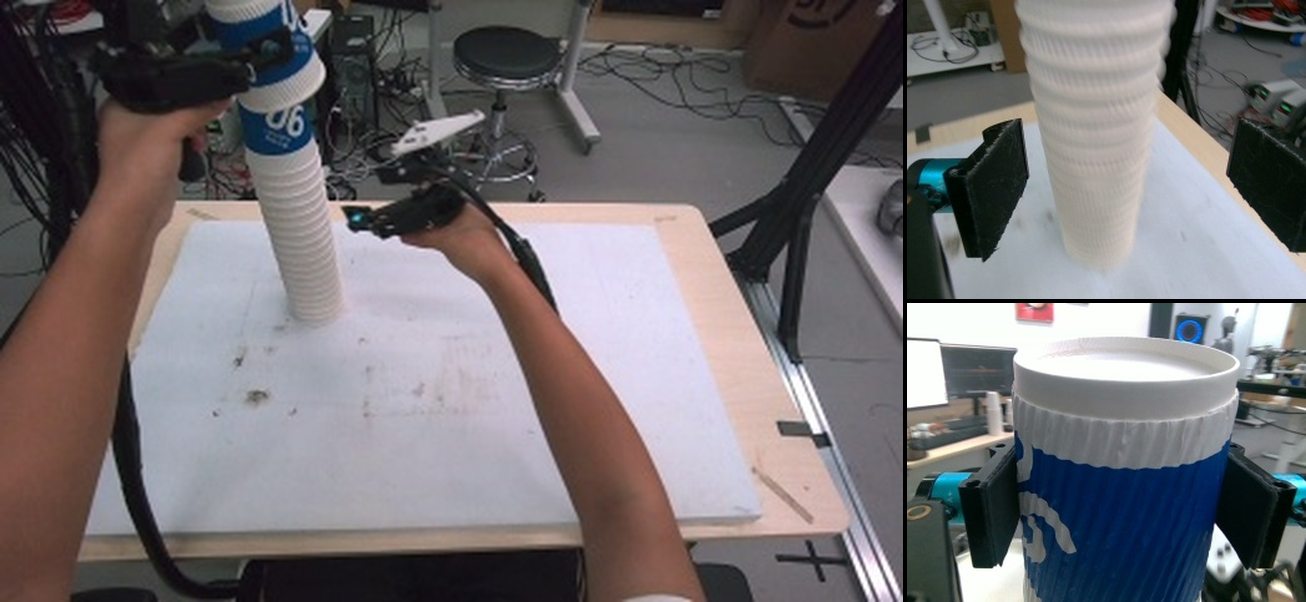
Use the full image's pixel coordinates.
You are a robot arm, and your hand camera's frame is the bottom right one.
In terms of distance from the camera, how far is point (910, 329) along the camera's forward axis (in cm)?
191.8

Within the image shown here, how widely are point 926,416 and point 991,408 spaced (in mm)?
649

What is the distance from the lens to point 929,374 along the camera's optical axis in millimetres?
1369

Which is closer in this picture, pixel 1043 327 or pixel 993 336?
pixel 993 336

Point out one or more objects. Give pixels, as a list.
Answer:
- blue cup (1124, 509)

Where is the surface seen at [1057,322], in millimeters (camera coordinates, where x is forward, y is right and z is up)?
(2733, -508, 1341)

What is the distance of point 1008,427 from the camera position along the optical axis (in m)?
1.575

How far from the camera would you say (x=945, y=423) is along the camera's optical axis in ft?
5.114

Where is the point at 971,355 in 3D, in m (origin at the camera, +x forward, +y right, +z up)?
(1.612, -0.840, 0.601)

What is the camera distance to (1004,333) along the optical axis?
2437 mm

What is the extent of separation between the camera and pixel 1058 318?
2.728 m

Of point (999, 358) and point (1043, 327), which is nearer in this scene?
point (999, 358)

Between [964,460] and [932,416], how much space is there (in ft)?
1.191

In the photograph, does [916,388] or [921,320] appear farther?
[921,320]

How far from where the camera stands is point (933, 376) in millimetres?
1388

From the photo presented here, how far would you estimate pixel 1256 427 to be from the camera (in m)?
4.665

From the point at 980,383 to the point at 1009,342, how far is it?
100.2 cm

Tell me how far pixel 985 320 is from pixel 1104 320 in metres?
1.369
